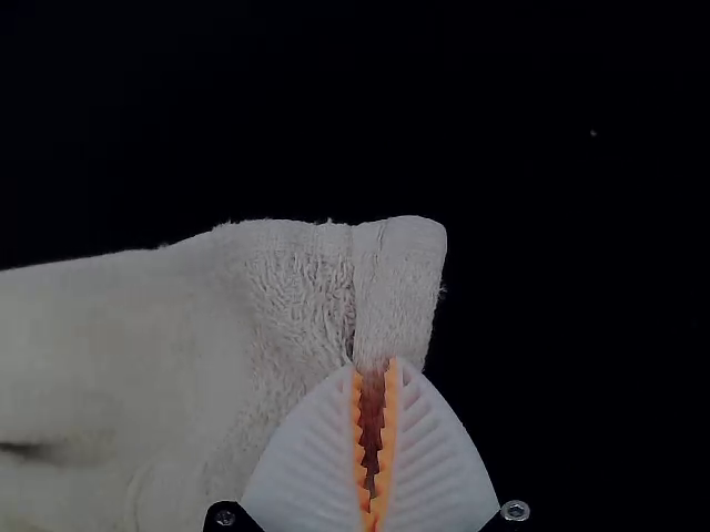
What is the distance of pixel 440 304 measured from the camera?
26.2 centimetres
